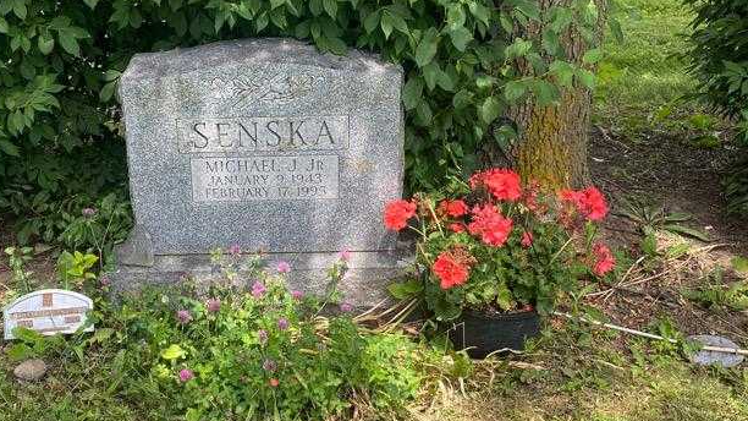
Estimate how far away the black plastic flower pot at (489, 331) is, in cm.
296.9
